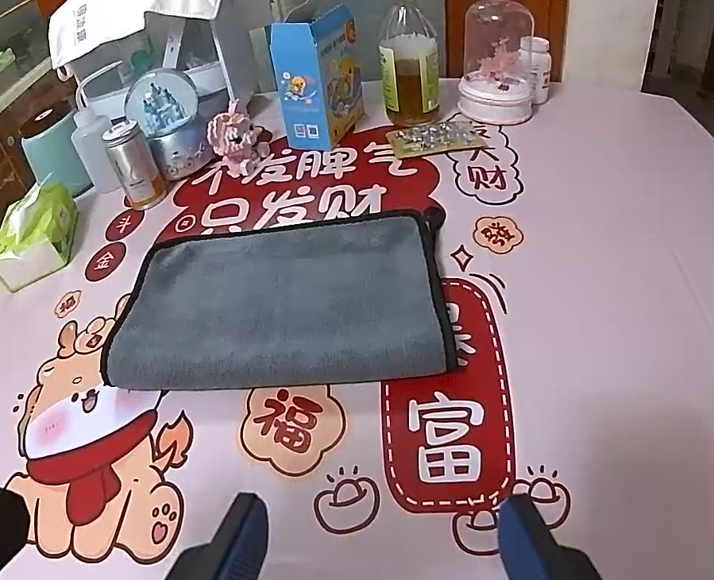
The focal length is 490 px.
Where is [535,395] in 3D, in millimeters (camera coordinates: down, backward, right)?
(76, -342, 135)

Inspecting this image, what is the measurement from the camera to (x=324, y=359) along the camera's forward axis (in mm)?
361

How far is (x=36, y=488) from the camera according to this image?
13.15 inches

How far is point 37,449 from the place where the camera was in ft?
1.184

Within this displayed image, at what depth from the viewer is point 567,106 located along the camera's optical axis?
664mm

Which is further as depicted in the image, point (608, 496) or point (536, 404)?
point (536, 404)

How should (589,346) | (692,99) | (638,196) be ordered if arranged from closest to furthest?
(589,346), (638,196), (692,99)

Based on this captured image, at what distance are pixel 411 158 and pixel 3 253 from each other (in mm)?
519

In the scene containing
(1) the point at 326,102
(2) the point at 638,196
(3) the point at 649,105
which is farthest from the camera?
(3) the point at 649,105

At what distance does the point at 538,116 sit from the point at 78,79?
690 millimetres

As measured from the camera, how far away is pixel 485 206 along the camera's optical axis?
0.501 meters

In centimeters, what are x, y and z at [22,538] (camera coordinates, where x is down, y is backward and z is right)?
(6.2, -9.7, -9.4)

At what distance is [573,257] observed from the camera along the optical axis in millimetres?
438

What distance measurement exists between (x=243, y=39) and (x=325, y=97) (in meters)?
0.235

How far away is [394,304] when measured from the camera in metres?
0.397

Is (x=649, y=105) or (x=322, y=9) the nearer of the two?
(x=322, y=9)

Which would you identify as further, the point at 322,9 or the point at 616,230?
the point at 322,9

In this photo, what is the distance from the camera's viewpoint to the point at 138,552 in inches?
11.44

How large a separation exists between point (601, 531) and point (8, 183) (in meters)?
1.889

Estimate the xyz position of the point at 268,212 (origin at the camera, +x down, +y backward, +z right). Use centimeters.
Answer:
(-8.8, -53.6, -9.8)

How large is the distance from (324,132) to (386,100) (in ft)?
0.333

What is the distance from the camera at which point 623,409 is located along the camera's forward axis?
32.3cm

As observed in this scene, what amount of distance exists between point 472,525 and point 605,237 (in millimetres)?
326
